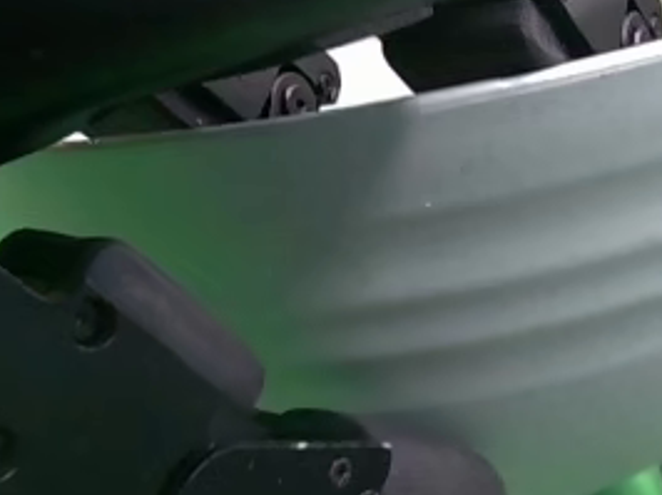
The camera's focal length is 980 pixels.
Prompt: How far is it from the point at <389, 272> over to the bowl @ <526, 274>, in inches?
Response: approximately 0.5 in

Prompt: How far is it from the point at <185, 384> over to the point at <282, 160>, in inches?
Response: approximately 0.9 in

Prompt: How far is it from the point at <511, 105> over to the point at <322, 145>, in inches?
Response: approximately 0.7 in

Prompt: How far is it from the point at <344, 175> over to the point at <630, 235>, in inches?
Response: approximately 1.1 in

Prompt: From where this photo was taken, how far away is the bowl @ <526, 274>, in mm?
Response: approximately 93 mm

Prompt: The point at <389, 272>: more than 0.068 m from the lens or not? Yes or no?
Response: yes

